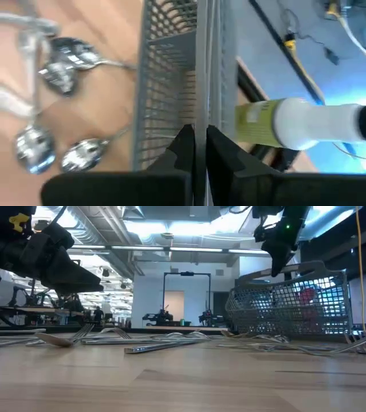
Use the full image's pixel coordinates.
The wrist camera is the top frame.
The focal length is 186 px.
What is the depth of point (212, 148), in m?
0.078
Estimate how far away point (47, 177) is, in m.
0.208
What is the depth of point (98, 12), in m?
0.239
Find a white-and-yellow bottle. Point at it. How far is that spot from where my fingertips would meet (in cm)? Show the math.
Where the fingertips would meet: at (200, 133), depth ≈ 10.9 cm
White-and-yellow bottle: at (297, 122), depth ≈ 21.1 cm
Forward = object depth − fingertip depth = 21.1 − 10.9 = 10.2 cm
Right of the fingertips ≈ 12.2 cm
Down from the fingertips ≈ 0.5 cm
Straight-line distance = √(forward² + right² + down²) = √(10.2² + 12.2² + 0.5²) = 15.9 cm
